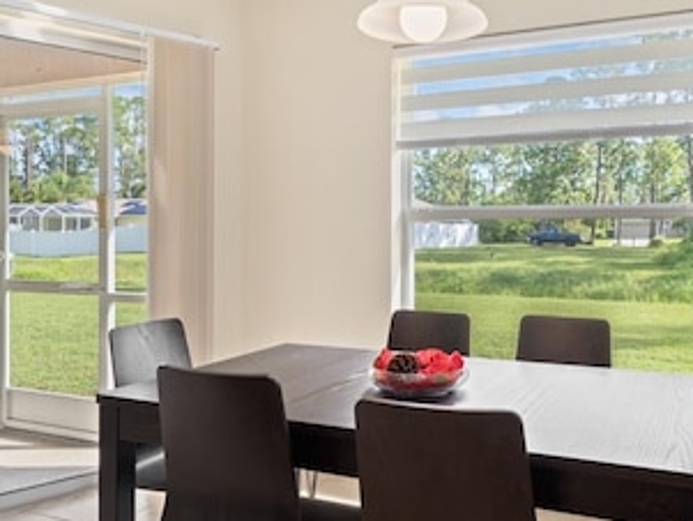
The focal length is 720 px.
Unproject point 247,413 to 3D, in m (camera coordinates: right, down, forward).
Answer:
(-0.23, 0.35, 1.71)

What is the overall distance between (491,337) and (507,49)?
1446 mm

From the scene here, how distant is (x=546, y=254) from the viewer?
137 inches

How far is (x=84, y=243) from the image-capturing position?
3823mm

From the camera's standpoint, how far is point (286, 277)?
13.5 feet

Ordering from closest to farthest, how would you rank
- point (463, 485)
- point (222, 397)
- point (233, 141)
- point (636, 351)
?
point (463, 485) → point (222, 397) → point (636, 351) → point (233, 141)

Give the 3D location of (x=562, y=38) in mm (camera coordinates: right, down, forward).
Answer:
(1033, -1057, 3320)

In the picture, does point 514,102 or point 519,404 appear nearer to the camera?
point 519,404

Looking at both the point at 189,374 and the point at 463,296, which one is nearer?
the point at 189,374

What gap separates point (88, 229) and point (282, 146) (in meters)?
1.12

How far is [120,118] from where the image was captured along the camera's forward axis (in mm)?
3848

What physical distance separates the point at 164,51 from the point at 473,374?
8.25 ft

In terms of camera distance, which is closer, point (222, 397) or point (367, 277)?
point (222, 397)

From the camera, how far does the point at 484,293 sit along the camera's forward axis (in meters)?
3.67

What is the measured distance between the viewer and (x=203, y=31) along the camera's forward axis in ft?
13.2

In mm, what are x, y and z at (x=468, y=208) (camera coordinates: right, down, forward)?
(636, -269, 3675)

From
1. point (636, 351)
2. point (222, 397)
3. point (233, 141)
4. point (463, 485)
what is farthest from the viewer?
point (233, 141)

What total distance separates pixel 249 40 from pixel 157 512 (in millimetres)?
2589

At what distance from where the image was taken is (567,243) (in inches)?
135

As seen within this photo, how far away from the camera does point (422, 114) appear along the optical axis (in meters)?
3.76

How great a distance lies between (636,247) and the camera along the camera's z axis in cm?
328

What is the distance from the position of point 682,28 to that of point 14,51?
308 cm

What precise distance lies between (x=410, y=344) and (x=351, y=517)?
1.01 m
